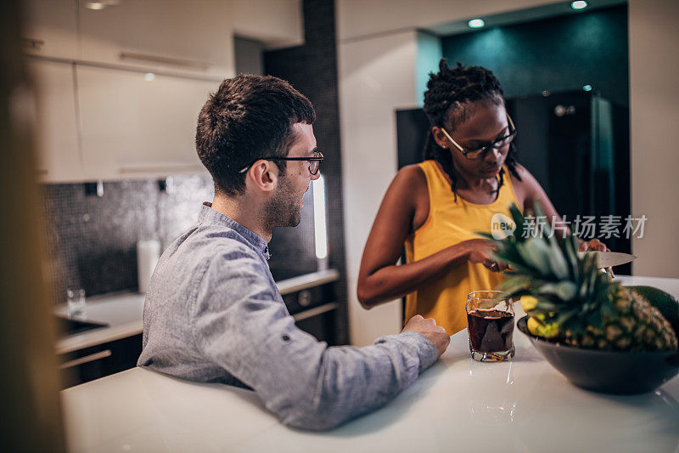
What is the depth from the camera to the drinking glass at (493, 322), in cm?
114.5
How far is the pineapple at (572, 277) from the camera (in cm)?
87.0
